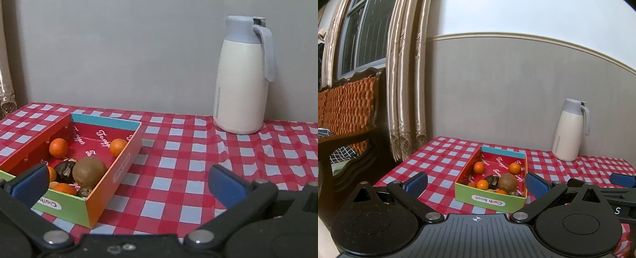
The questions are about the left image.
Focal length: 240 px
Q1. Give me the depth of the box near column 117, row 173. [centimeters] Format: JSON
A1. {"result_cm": 36.9}

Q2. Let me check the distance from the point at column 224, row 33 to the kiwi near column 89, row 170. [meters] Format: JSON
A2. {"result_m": 0.466}

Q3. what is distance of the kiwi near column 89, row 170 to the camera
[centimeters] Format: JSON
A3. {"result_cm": 35.4}

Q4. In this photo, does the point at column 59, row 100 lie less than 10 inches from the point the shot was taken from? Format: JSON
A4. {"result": false}

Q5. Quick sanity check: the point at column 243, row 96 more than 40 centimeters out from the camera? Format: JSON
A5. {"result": true}

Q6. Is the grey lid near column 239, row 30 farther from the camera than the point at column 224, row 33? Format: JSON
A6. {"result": false}

